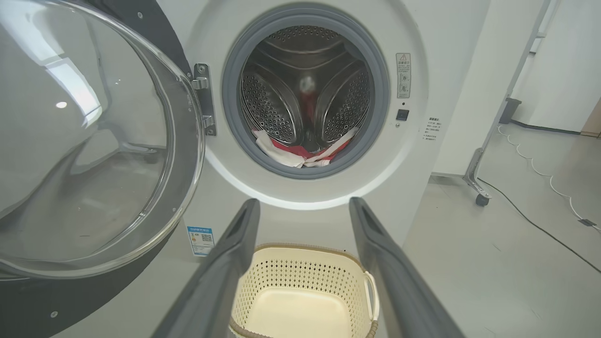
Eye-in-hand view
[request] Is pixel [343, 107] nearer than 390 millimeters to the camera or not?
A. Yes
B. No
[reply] B
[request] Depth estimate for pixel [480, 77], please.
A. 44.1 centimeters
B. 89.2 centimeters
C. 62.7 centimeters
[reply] B
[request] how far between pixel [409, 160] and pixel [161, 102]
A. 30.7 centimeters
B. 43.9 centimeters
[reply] B
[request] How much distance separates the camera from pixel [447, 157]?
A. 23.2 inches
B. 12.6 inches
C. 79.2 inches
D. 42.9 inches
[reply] D
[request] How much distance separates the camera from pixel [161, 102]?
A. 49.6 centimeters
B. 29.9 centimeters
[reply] B
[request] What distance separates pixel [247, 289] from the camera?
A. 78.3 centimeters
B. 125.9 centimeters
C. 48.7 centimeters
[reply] C
